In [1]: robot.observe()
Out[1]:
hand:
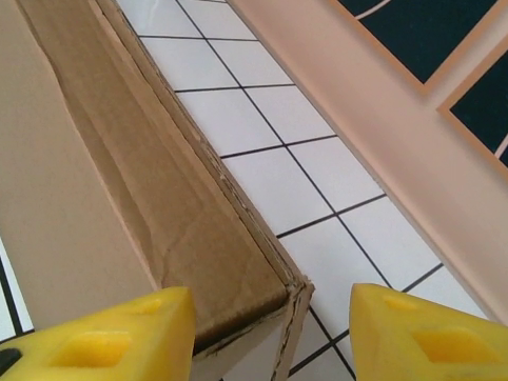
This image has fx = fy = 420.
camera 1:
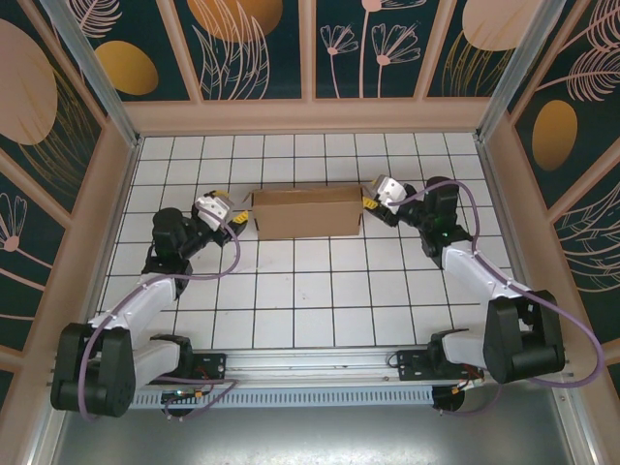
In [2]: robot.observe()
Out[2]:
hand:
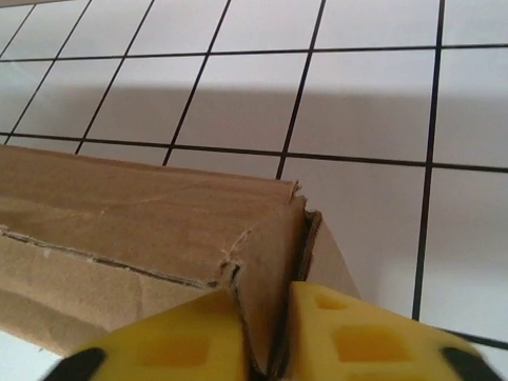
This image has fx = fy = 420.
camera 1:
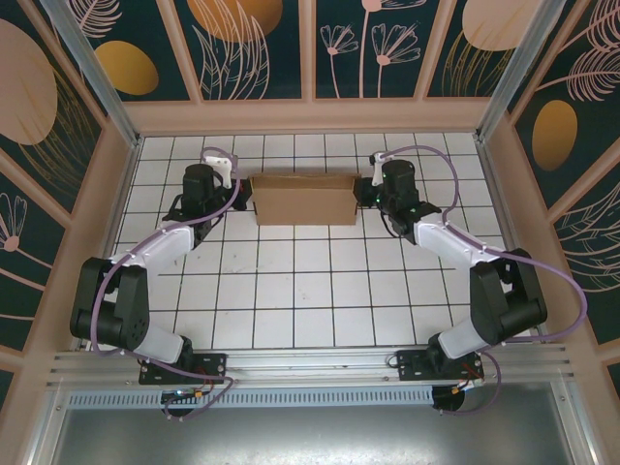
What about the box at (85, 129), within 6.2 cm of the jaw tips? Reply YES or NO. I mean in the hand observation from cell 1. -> NO
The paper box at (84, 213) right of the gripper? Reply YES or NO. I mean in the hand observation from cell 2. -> NO
